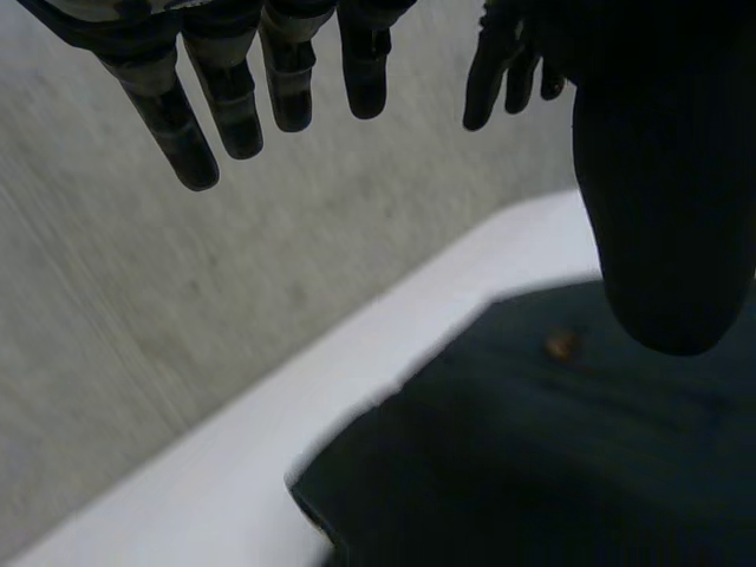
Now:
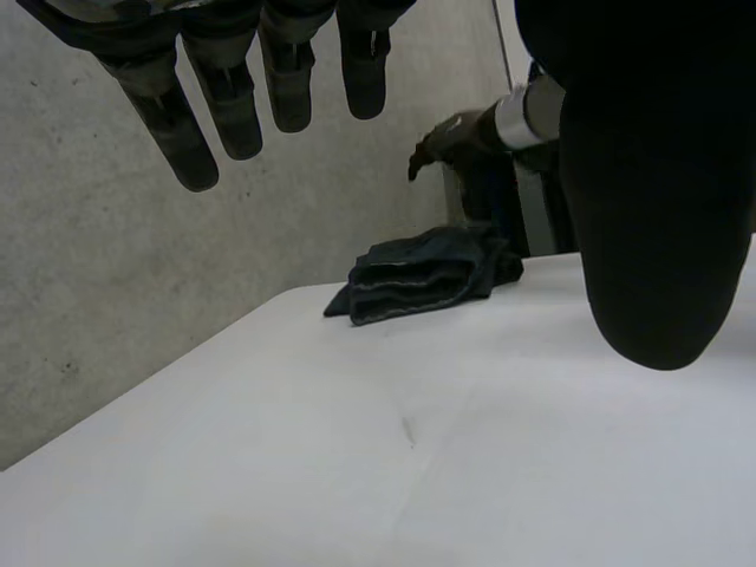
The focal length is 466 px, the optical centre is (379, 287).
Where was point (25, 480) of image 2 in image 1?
[269, 393]
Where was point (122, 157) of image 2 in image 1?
[325, 75]
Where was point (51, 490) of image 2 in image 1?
[290, 403]
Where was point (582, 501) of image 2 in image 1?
out of view
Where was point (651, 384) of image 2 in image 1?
out of view
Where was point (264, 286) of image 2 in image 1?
[476, 207]
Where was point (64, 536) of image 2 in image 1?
[305, 447]
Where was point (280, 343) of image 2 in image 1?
[509, 257]
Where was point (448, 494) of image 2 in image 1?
out of view
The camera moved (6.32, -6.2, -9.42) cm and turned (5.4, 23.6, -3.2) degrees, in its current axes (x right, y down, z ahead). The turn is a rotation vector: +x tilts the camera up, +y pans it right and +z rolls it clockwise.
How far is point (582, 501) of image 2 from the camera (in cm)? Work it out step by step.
Match in image 1: out of view, so can't triangulate
Estimated depth ≈ 27.7 cm
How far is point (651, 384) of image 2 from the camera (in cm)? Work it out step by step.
Match in image 1: out of view, so can't triangulate
Estimated depth ≈ 35.8 cm
